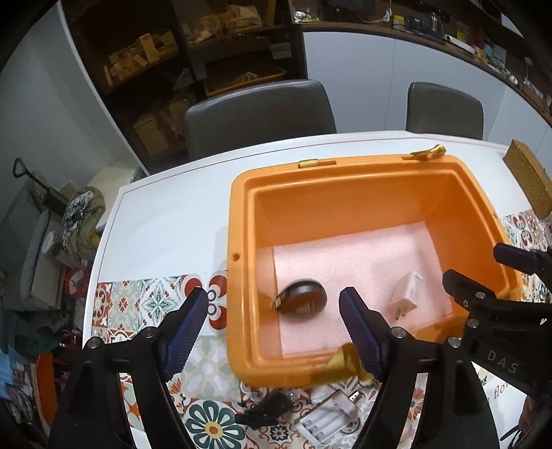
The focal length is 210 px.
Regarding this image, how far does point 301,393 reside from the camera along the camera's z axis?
0.21 meters

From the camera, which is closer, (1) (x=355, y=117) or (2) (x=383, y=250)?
(2) (x=383, y=250)

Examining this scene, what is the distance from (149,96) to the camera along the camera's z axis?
31.40 inches

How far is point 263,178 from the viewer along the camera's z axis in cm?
20.8

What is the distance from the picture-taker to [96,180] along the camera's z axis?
1080 mm

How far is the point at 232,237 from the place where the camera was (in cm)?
17.3

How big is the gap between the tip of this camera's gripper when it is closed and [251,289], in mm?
35

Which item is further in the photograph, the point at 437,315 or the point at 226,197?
the point at 226,197

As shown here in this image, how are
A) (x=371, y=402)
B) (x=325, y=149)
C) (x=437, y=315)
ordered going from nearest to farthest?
(x=371, y=402) → (x=437, y=315) → (x=325, y=149)

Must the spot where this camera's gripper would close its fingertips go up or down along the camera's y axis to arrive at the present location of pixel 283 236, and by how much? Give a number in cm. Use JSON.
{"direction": "up", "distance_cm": 3.2}

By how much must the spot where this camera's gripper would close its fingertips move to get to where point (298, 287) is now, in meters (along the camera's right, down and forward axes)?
(0.028, 0.023, 0.097)

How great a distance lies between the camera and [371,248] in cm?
28.6

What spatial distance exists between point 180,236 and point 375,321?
1.192 feet

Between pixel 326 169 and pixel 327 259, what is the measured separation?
0.14 m

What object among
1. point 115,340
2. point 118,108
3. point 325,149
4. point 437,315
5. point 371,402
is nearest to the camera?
point 371,402

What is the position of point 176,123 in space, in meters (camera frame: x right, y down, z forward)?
(-0.482, -0.551, 0.871)

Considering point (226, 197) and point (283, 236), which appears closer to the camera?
point (283, 236)

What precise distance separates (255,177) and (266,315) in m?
0.13

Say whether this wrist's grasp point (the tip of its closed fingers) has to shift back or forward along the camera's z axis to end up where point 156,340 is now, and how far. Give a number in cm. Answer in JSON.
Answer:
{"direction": "back", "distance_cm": 6.2}

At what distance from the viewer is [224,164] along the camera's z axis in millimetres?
453

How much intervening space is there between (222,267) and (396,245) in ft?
0.89

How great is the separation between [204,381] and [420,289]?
13.05 inches

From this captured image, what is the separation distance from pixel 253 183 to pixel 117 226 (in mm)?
422

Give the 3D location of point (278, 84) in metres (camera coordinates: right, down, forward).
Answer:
(0.013, -0.364, 0.422)

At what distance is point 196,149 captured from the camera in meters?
0.48

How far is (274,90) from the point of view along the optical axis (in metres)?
0.42

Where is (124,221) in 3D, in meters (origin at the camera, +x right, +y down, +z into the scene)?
(-0.363, -0.033, 0.424)
